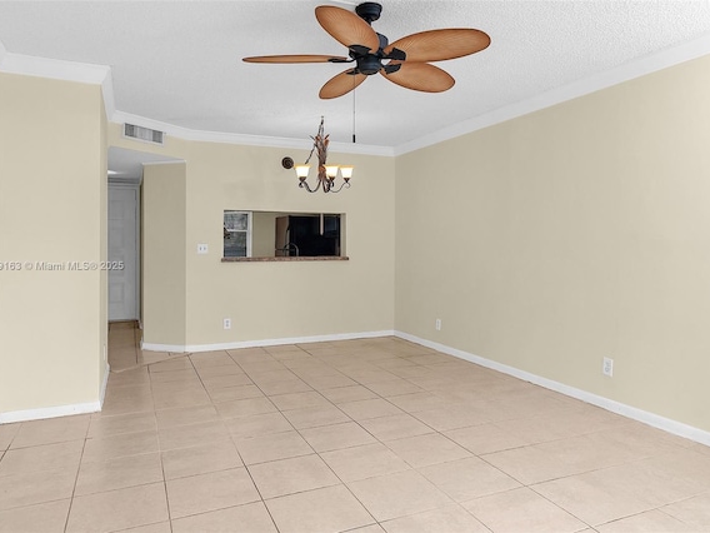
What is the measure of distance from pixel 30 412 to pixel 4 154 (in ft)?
5.56

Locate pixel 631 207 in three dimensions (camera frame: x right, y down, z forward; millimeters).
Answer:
(1899, -407, 3527)

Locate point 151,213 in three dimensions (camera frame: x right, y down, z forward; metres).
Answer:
(-2.21, -0.58, 5.69)

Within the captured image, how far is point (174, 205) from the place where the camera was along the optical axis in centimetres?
564

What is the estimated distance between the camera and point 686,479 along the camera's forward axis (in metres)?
2.62

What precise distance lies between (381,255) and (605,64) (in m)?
3.57

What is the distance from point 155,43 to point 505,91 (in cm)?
261

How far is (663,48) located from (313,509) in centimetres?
335

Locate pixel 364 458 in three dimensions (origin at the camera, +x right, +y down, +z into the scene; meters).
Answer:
(0.05, 1.07, 2.88)

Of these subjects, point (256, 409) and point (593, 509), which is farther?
point (256, 409)

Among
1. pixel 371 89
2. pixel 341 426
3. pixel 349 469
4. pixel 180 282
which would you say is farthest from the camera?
pixel 180 282

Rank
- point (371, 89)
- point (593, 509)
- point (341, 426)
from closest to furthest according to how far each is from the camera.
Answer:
point (593, 509)
point (341, 426)
point (371, 89)

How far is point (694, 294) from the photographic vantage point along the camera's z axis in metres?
3.13

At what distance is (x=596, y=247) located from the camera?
3.79 metres

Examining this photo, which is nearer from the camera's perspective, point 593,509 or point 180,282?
point 593,509

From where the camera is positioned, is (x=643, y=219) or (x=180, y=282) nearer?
(x=643, y=219)

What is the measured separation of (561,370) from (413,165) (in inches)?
119

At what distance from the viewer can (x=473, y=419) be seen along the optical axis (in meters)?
3.52

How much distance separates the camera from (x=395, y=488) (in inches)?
99.5

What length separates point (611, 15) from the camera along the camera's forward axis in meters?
2.74

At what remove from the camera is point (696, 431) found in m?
3.11

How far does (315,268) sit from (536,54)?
363 centimetres

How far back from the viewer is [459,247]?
17.6 ft
